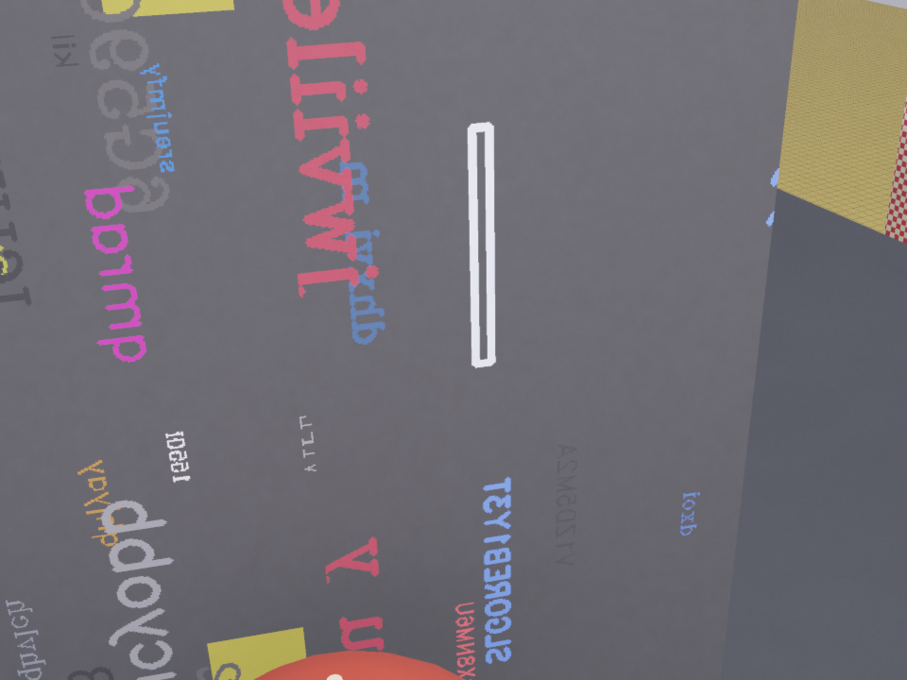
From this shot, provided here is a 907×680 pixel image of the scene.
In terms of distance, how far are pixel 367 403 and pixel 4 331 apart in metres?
0.069

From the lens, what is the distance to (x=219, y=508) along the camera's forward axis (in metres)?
0.229

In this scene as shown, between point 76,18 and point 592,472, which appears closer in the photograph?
point 76,18

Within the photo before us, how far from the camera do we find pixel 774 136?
8.63 inches

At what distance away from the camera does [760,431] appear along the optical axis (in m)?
0.391

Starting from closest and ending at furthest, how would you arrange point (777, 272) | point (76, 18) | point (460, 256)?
point (76, 18), point (460, 256), point (777, 272)

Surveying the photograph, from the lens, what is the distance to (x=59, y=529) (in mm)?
223

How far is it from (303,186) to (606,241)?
0.060 meters

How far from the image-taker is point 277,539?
9.27 inches

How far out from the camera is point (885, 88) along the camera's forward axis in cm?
411.9

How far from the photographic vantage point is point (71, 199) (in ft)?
0.637

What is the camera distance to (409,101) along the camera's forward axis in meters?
0.200

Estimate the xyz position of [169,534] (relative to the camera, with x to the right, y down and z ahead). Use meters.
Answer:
(-0.057, 0.039, 0.229)

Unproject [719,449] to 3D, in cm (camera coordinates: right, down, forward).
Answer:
(5.9, 2.4, 25.1)

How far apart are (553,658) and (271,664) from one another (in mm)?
67

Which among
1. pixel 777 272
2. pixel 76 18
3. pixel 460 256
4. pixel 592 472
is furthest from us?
pixel 777 272

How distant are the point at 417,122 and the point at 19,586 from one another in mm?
122

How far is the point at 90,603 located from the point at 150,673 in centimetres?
2.3

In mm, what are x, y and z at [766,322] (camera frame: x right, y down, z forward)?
(128, -7, 464)

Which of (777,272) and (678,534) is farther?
(777,272)

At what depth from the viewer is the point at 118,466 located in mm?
219

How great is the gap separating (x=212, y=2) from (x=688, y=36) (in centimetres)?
8.5

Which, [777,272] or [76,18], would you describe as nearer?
[76,18]
